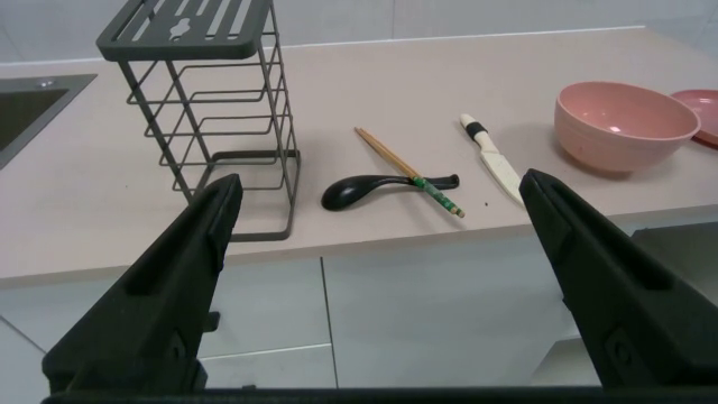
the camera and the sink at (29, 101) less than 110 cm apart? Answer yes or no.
Yes.

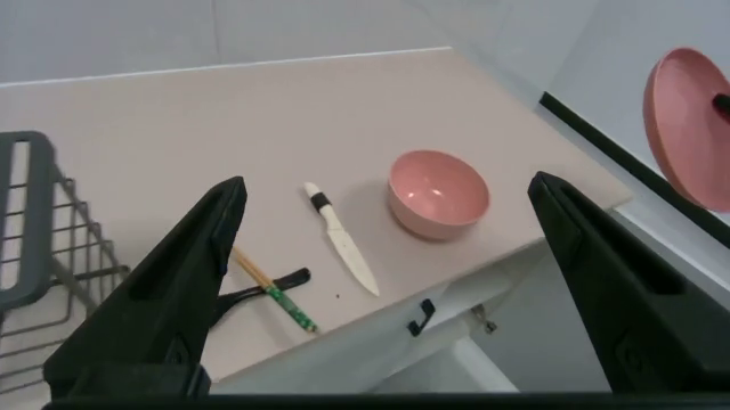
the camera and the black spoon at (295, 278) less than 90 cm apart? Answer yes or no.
Yes.

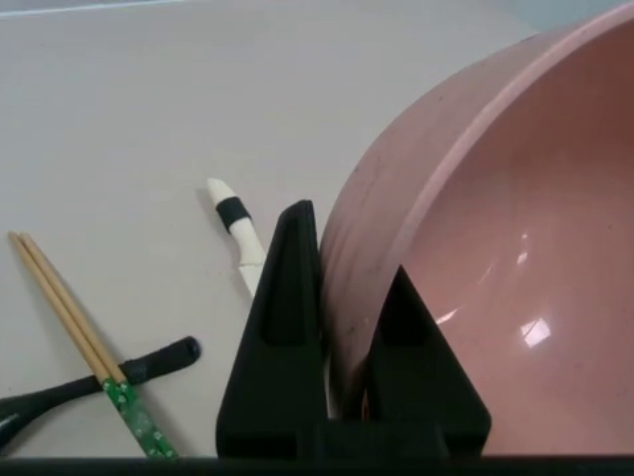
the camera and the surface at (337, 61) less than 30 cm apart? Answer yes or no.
No.

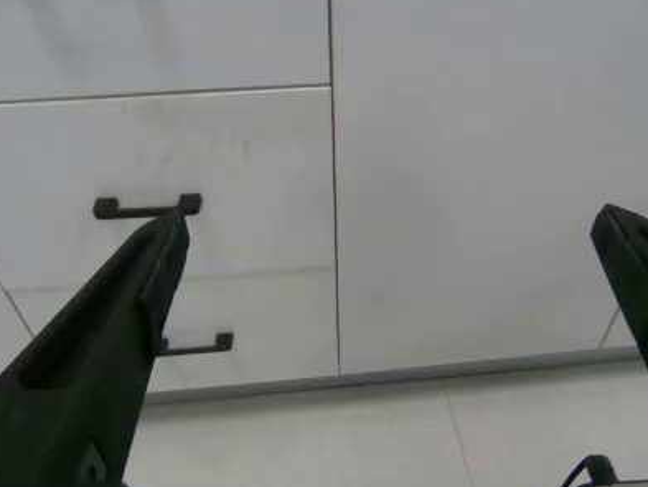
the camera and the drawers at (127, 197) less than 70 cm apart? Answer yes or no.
Yes.

